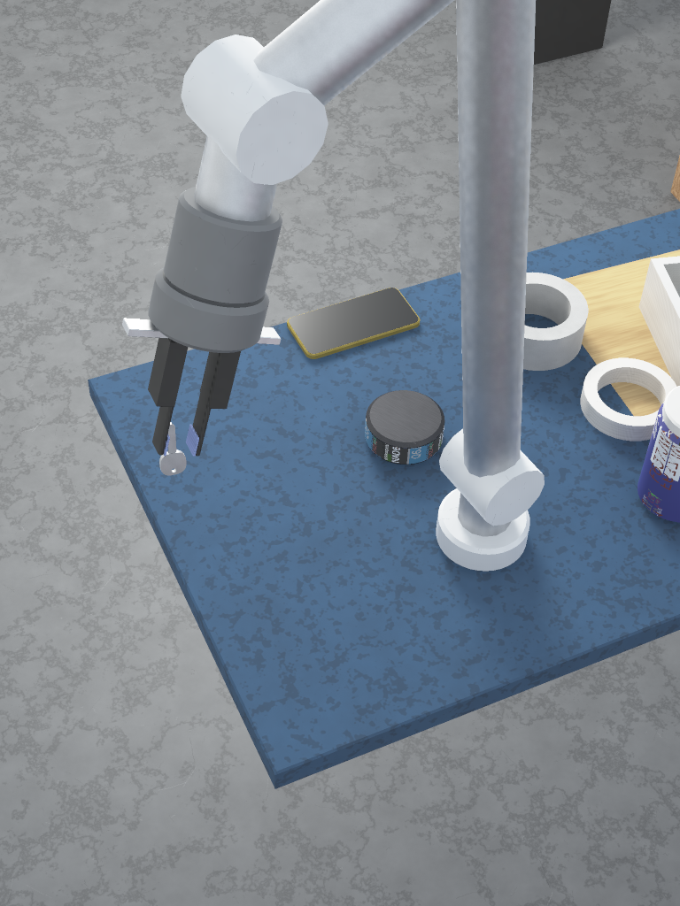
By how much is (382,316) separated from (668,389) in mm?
339

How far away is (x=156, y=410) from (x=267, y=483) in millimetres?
164

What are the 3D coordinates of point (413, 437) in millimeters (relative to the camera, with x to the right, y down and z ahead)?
(77, -16, 1502)

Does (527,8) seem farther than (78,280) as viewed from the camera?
No

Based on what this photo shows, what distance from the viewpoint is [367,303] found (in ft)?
5.51

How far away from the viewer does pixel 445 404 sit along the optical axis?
158.4cm

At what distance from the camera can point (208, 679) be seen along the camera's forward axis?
7.350 ft

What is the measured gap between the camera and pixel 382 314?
166.7 cm

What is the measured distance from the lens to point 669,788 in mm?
2134

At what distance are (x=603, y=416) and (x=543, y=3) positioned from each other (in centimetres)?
202.5

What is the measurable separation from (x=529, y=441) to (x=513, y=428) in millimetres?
256

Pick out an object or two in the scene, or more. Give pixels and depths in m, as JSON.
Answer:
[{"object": "can", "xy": [404, 426], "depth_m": 1.512}]

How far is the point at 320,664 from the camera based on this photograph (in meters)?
1.35

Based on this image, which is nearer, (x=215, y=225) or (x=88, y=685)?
(x=215, y=225)

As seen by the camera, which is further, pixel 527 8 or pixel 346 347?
pixel 346 347

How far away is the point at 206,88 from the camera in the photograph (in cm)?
94.7

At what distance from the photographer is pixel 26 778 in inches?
83.31

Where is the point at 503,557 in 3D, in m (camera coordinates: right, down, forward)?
(0.163, 0.105, 1.414)
